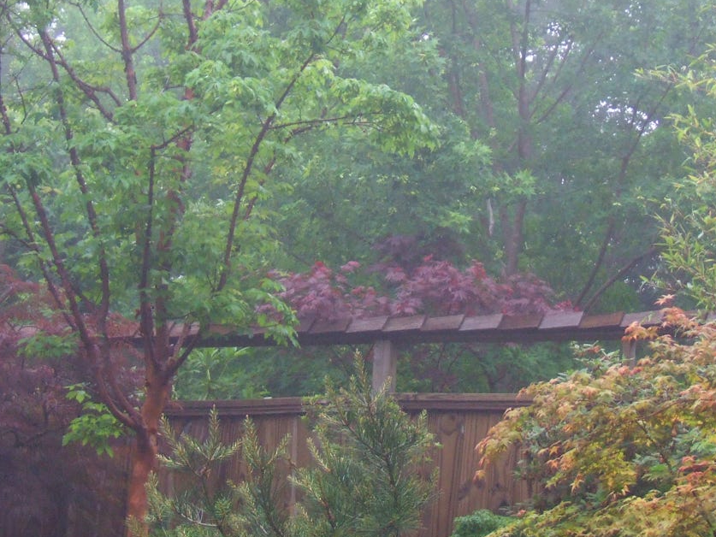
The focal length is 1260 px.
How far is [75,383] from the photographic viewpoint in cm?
899

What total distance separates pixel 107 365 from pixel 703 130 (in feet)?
16.3

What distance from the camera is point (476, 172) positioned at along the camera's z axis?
11.8 m

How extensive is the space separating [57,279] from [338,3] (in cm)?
273

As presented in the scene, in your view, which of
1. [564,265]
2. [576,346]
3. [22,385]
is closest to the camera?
[576,346]

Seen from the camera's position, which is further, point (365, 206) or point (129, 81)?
point (365, 206)

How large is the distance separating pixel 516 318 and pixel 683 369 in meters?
3.48

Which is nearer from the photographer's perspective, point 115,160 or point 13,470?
point 115,160

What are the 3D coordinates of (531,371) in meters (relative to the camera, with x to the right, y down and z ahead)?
(1.60, 0.94, 11.50)

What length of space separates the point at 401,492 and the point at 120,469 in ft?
16.0

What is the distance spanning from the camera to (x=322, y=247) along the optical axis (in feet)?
40.4

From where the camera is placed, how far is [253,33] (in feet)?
23.8

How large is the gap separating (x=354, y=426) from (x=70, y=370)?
174 inches

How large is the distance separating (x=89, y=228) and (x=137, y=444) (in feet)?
4.70

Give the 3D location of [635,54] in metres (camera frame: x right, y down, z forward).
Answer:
(2.75, -2.13, 12.30)

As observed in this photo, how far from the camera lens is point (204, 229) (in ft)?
25.1

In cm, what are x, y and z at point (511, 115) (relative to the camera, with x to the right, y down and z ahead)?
(173, -174, 1409)

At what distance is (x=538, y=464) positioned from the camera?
18.6ft

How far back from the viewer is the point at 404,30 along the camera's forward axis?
7860mm

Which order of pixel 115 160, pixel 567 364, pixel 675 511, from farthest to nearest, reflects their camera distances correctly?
1. pixel 567 364
2. pixel 115 160
3. pixel 675 511

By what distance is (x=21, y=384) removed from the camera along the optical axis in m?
8.84

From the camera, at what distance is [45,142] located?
7651 mm

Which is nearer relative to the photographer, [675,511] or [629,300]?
[675,511]
